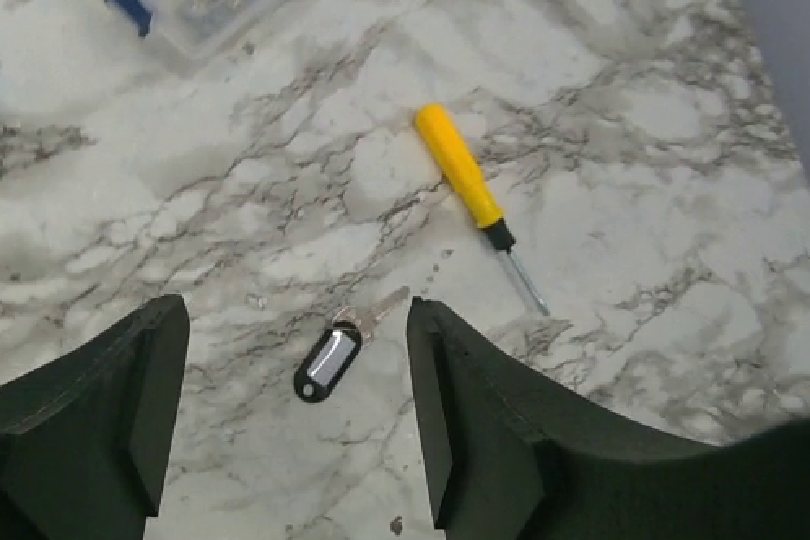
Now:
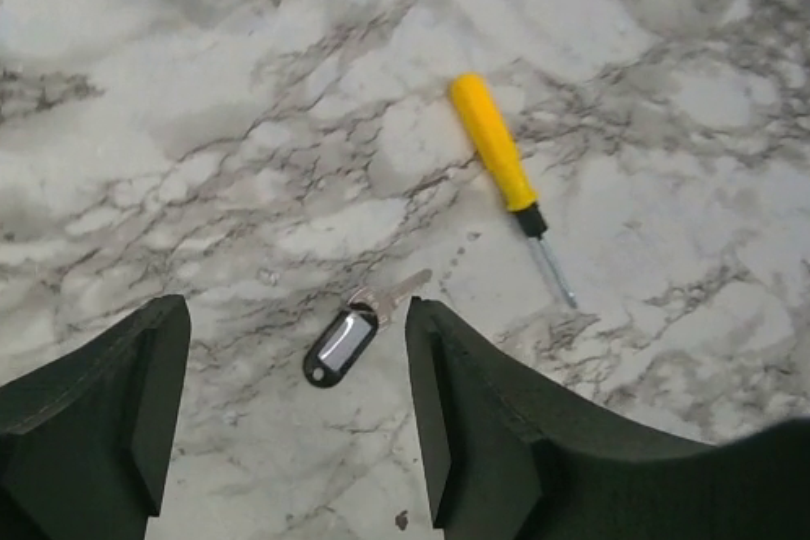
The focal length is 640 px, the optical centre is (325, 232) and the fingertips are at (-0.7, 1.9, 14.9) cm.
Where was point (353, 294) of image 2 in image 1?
[336, 313]
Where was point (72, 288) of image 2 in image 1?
[74, 322]
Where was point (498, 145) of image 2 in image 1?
[463, 168]
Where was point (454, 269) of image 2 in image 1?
[430, 285]
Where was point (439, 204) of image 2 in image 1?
[412, 225]
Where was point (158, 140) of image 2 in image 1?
[147, 182]
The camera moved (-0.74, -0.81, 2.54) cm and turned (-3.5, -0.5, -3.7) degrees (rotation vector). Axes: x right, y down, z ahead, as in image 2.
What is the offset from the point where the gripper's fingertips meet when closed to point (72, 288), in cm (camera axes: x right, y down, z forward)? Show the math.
Match in image 1: (74, 322)
Lens distortion: small
With the camera's turn undone = (74, 322) rotated by (3.5, 0.5, 3.7) degrees = (78, 266)
Parallax in y = 266 - 288 = -22 px
Pixels from centre = 266 - 232 = 34 px
Depth = (focal length · move down - pixels from centre · move ahead) / parallax = (640 · (-0.81) - 34 · 2.54) / (-22) = (-518.4 - 86.36) / (-22) = -604.76 / (-22) = 27.5 cm
Right of the camera = (x - centre x) · depth / focal length = (72 - 325) · 27.5 / 640 = -10.9 cm
Down from the camera = (y - centre y) · depth / focal length = (288 - 232) · 27.5 / 640 = 2.4 cm
Offset = (right, down, depth) - fingertips = (-10.9, 2.4, 27.5) - (-0.7, 1.9, 14.9) = (-10.2, 0.5, 12.6) cm
Would closing now pinch that exact spot? no
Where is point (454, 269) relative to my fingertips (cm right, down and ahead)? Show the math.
Match in image 1: (430, 285)
Lens distortion: small
With the camera's turn undone = (430, 285) rotated by (3.5, 0.5, 3.7) degrees = (433, 253)
Parallax in x = 433 - 454 = -21 px
Pixels from centre = 433 - 325 = 108 px
Depth = (focal length · move right - pixels from centre · move ahead) / parallax = (640 · (-0.74) - 108 · 2.54) / (-21) = (-473.6 - 274.32) / (-21) = -747.92 / (-21) = 35.6 cm
Right of the camera = (x - centre x) · depth / focal length = (454 - 325) · 35.6 / 640 = 7.2 cm
Down from the camera = (y - centre y) · depth / focal length = (269 - 232) · 35.6 / 640 = 2.1 cm
Offset = (right, down, depth) - fingertips = (7.2, 2.1, 35.6) - (-0.7, 1.9, 14.9) = (7.9, 0.2, 20.7) cm
Would closing now pinch that exact spot? no
